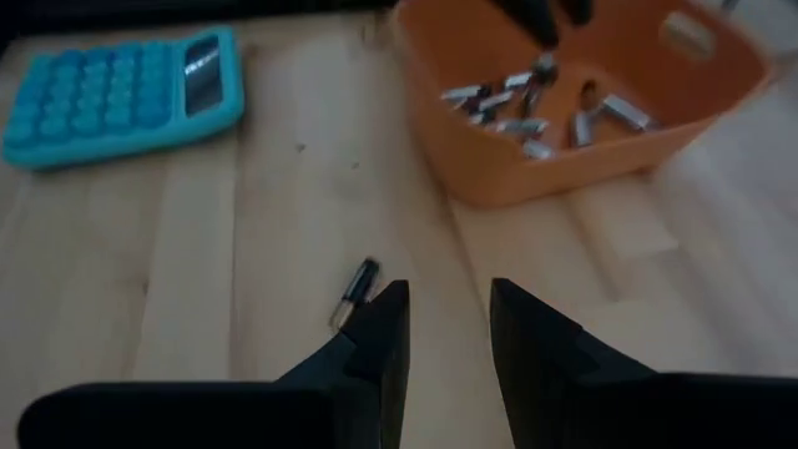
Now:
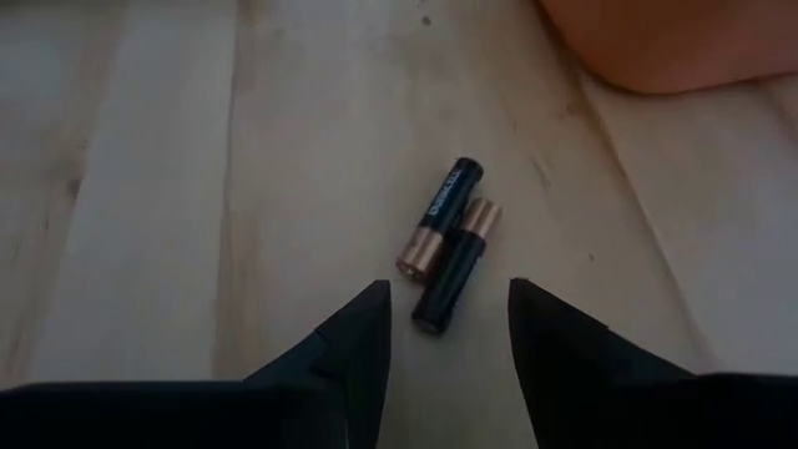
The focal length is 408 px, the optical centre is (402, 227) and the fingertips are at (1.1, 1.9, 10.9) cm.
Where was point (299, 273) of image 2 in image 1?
[274, 331]
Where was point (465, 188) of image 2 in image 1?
[367, 278]
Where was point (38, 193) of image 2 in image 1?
[122, 291]
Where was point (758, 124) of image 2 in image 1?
[556, 225]
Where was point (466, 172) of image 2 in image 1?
[368, 268]
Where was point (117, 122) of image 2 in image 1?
[167, 244]
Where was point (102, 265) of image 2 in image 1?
[164, 332]
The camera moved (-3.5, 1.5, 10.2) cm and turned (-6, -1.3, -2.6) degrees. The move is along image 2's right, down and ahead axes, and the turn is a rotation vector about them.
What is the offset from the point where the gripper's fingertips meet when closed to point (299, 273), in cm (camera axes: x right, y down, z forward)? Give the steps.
Same point in image 1: (274, 331)
Lens distortion: small, but there's too little parallax to triangulate reliably
Depth ≈ 12.0 cm
Right of the camera = (x − centre x) × depth ÷ focal length = (299 − 402) × 12.0 ÷ 408 = -3.0 cm
Down from the camera = (y − centre y) × depth ÷ focal length = (273 − 227) × 12.0 ÷ 408 = 1.4 cm
From the fingertips = (right, down, depth) − fingertips = (-3.0, 1.4, 12.0) − (1.1, 1.9, 10.9) = (-4.1, -0.5, 1.1) cm
Between the fingers? maybe
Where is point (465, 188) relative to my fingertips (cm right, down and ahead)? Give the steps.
Same point in image 1: (367, 278)
Lens distortion: small
Corrected for the turn = (367, 278) rotated by (6, 1.3, 2.6) degrees = (375, 234)
Parallax in x = 375 − 465 = -90 px
Pixels from centre = 375 − 402 = -27 px
Depth = (focal length × move right − pixels from centre × move ahead) ÷ parallax = (408 × (-3.5) − (-27) × 10.2) ÷ (-90) = (-1428 − (-275.4)) ÷ (-90) = -1152.6 ÷ (-90) = 12.8 cm
Right of the camera = (x − centre x) × depth ÷ focal length = (465 − 402) × 12.8 ÷ 408 = 2.0 cm
Down from the camera = (y − centre y) × depth ÷ focal length = (188 − 227) × 12.8 ÷ 408 = -1.2 cm
From the fingertips = (right, down, depth) − fingertips = (2.0, -1.2, 12.8) − (1.1, 1.9, 10.9) = (0.9, -3.1, 1.9) cm
Between the fingers? no
